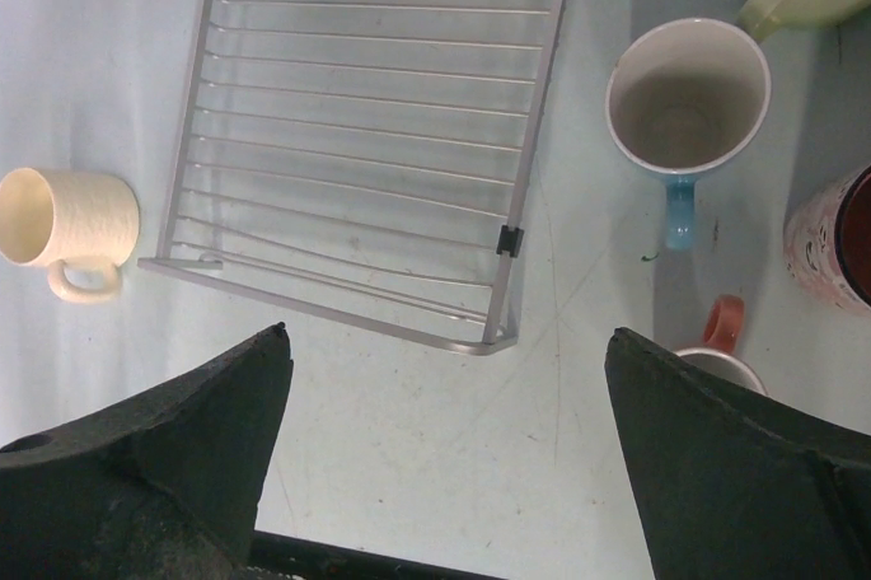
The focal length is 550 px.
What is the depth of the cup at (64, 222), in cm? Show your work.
True size ≈ 11.5 cm
Opposite edges: (58, 295), (69, 172)
Size in the image = √((69 - 58)² + (295 - 172)²) = 123 px
Depth = focal length × true size / size in the image = 550 × 11.5 / 123 = 51.4 cm
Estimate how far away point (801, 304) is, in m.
0.358
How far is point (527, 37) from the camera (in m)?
0.420
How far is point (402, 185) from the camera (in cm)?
45.7
